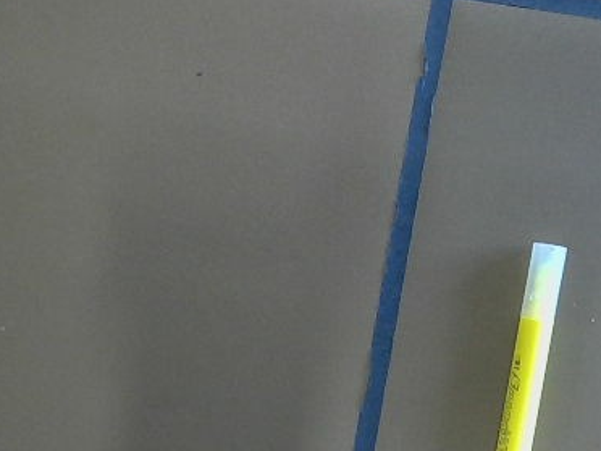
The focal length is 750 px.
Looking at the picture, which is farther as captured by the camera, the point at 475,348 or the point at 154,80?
the point at 154,80

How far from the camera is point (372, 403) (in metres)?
0.35

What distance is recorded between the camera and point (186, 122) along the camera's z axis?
0.37 metres

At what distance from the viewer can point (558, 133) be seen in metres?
0.34

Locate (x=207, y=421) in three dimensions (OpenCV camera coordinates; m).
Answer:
(-0.045, 0.095, 0.363)

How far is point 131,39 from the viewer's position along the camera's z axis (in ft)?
1.25

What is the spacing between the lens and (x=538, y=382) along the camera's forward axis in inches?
13.05

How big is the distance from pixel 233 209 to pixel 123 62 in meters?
0.09

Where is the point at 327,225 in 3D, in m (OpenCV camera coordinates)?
(0.013, 0.000, 0.360)

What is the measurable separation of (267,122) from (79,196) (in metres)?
0.10

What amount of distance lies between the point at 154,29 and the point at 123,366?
164mm

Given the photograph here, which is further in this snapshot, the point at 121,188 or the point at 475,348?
the point at 121,188

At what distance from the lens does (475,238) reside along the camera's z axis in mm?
349

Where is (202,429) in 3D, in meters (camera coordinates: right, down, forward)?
(-0.047, 0.099, 0.364)

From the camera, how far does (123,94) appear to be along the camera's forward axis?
379 mm

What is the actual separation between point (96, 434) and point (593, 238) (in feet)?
0.84

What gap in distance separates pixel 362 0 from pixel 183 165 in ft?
0.38

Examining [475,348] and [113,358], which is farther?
[113,358]

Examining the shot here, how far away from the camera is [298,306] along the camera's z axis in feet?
1.18

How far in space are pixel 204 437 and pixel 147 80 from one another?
0.17m

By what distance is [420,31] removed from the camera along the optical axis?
0.36m
